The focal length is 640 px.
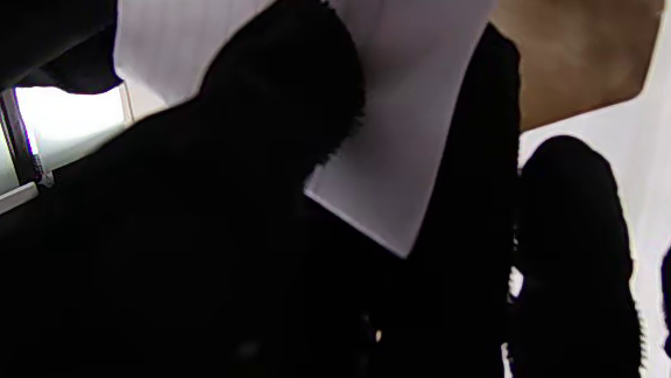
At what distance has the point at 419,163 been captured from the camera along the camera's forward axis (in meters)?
0.12

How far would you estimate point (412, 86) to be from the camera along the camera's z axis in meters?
0.12

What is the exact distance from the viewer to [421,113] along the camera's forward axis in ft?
0.38

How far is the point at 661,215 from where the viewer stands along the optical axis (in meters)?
0.48

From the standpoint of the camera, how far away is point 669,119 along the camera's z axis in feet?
1.49

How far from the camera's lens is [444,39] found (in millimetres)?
113
